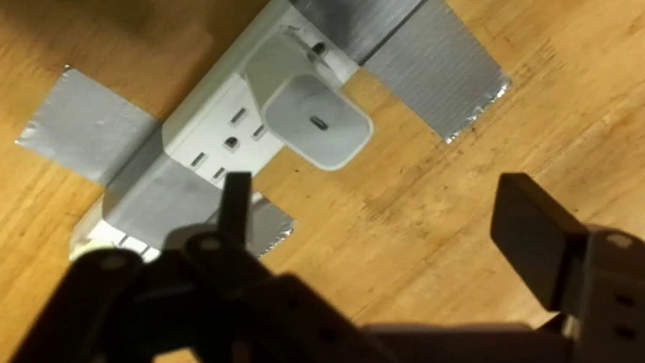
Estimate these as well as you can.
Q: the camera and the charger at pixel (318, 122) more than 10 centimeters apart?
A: yes
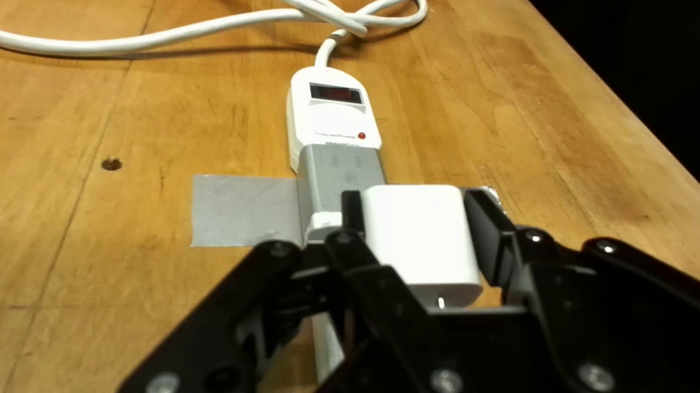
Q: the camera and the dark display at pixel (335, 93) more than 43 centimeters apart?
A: no
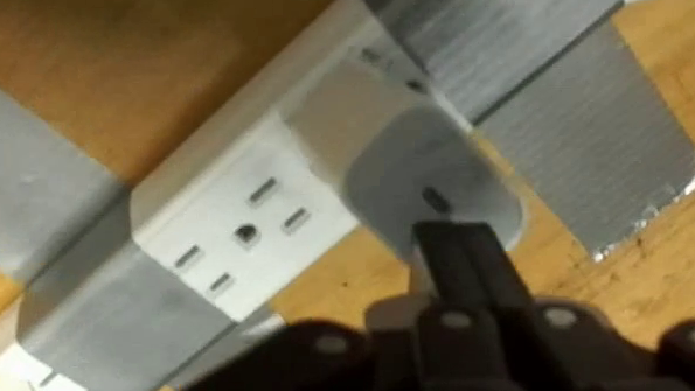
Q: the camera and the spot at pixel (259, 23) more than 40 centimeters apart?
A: no
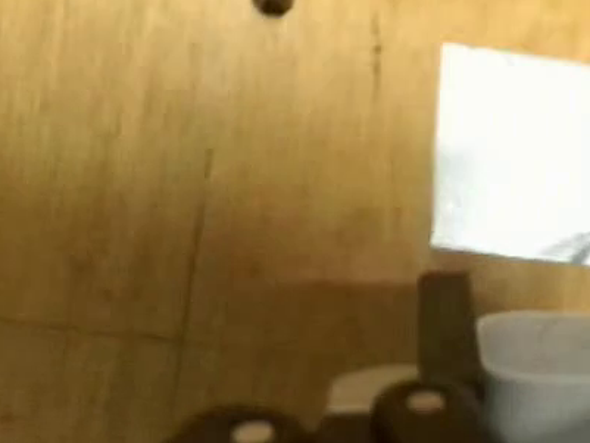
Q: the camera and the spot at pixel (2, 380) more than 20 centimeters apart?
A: yes
